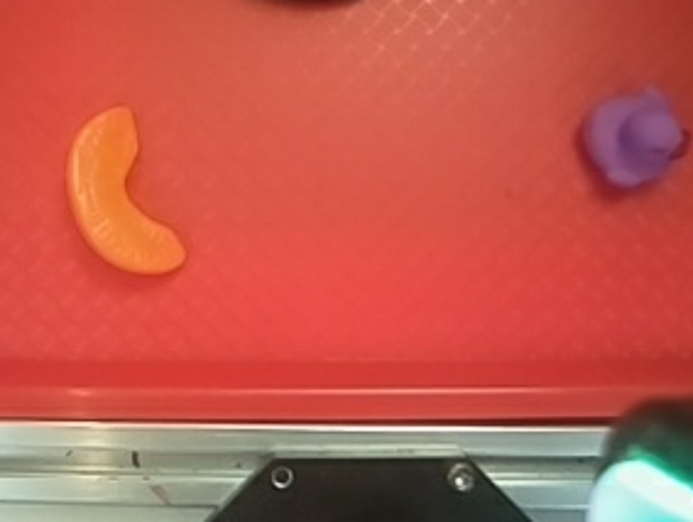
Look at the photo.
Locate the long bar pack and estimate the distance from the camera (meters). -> No long bar pack in this image.
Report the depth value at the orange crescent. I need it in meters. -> Roughly 0.281 m.
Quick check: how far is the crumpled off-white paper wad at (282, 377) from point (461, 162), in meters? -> No crumpled off-white paper wad in view.
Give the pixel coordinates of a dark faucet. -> Dark faucet not visible.
